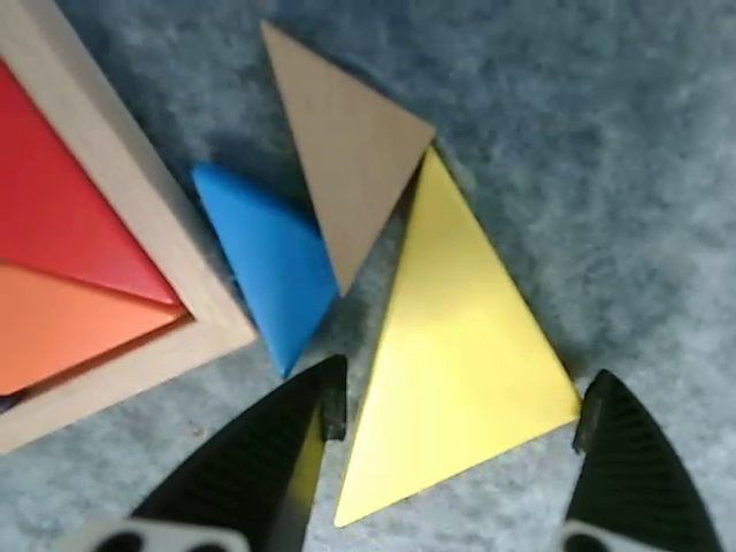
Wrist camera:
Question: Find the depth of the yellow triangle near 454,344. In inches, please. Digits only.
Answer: 4.4

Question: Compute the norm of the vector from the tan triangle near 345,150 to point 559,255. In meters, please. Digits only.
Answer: 0.051

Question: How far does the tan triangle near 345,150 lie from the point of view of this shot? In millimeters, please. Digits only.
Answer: 92

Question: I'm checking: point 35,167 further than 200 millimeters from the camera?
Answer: Nope.

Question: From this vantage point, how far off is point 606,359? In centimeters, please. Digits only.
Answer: 12.1

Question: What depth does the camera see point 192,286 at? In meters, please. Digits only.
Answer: 0.105

